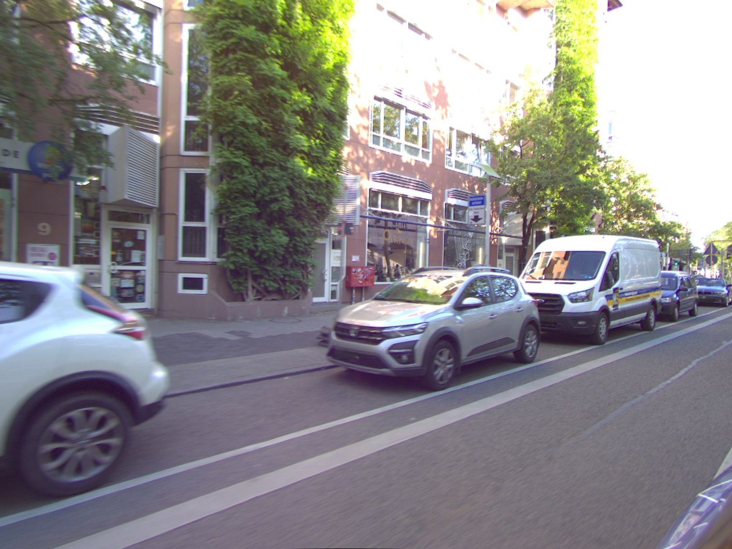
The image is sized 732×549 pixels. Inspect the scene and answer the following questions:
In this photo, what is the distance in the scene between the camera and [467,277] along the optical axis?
673 centimetres

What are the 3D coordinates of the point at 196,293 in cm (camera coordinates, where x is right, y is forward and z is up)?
(-437, 1155, -47)

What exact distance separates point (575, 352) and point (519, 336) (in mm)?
2036

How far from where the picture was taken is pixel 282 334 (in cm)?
942

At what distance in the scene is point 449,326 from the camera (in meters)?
5.89

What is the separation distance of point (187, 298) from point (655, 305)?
1238cm

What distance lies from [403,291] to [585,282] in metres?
4.93

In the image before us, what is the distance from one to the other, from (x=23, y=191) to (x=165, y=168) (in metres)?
3.11

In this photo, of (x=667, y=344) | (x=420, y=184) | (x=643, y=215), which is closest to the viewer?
(x=667, y=344)

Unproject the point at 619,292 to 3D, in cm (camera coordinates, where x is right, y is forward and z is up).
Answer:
(565, 1040, -37)

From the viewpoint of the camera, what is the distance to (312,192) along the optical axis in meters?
12.7

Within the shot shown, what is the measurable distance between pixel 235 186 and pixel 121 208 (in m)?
3.11

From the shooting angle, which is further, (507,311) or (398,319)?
(507,311)

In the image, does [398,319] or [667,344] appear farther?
[667,344]

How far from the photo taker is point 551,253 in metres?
12.0

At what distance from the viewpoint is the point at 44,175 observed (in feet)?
29.3

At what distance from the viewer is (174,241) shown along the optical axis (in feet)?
37.7

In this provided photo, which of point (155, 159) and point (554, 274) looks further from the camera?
point (155, 159)

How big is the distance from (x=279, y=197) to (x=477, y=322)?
22.6ft

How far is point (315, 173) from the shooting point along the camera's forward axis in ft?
40.7

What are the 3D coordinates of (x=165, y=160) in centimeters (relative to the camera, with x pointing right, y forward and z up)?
(-519, 1151, 283)

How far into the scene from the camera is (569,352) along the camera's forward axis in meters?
8.60

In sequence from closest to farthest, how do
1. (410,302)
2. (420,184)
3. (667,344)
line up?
(410,302) → (667,344) → (420,184)
